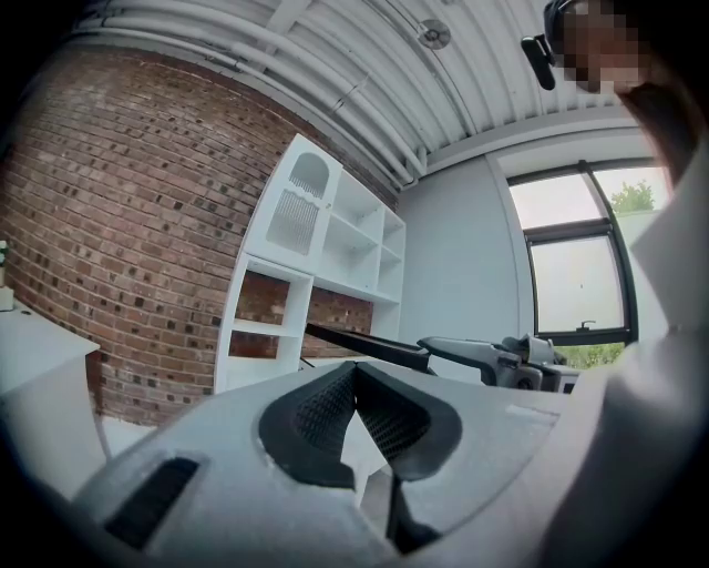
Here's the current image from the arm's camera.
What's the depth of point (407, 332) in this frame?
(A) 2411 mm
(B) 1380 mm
B
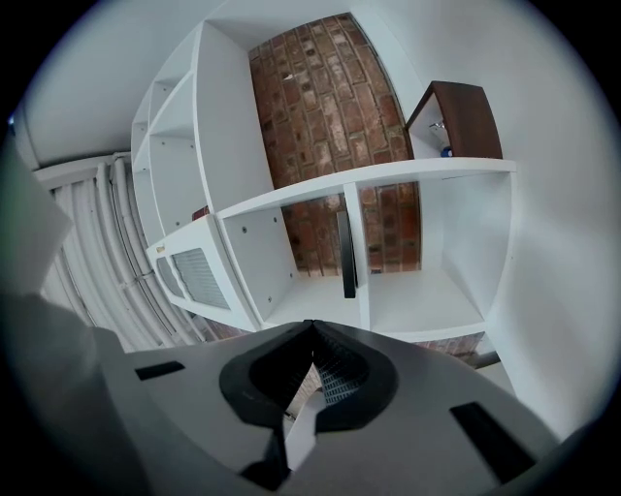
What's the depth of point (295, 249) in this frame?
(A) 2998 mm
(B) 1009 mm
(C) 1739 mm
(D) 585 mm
D
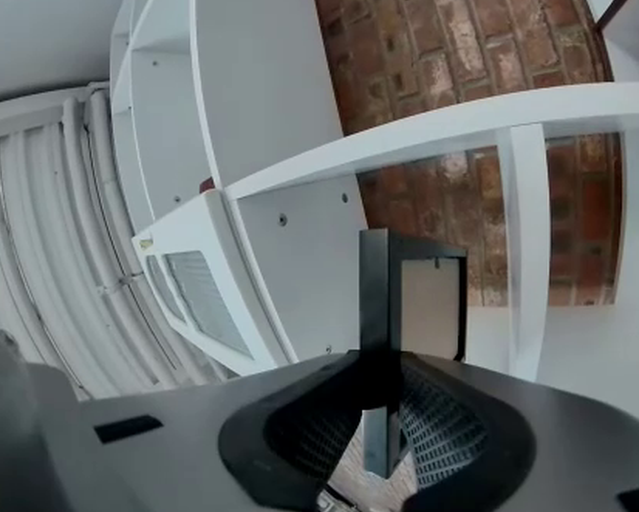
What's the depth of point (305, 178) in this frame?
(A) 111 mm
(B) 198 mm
B
